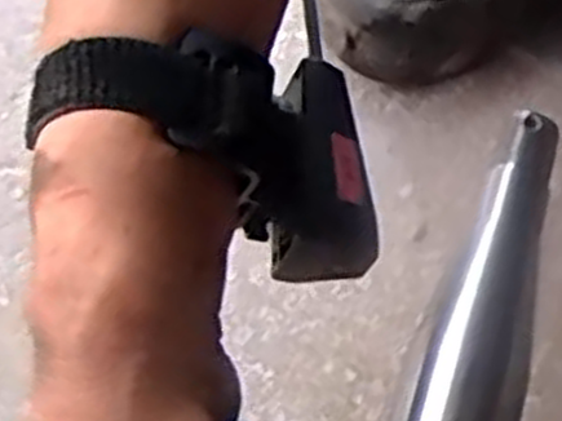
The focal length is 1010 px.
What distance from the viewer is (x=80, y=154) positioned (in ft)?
0.884

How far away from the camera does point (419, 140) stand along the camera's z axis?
489mm

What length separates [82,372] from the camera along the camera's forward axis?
0.255 meters

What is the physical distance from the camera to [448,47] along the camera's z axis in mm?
487

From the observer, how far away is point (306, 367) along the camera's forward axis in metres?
0.451

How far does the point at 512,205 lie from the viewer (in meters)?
0.341

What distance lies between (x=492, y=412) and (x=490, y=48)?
0.243 metres

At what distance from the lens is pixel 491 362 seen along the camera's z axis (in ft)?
1.026

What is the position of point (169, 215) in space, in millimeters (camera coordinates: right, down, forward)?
(-28, 1, 273)

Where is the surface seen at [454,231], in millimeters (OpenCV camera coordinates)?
(82, 10, 473)

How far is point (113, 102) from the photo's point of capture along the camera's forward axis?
272 millimetres

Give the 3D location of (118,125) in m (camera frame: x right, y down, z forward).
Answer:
(-0.042, -0.023, 0.272)

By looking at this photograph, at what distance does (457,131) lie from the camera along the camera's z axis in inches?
19.27
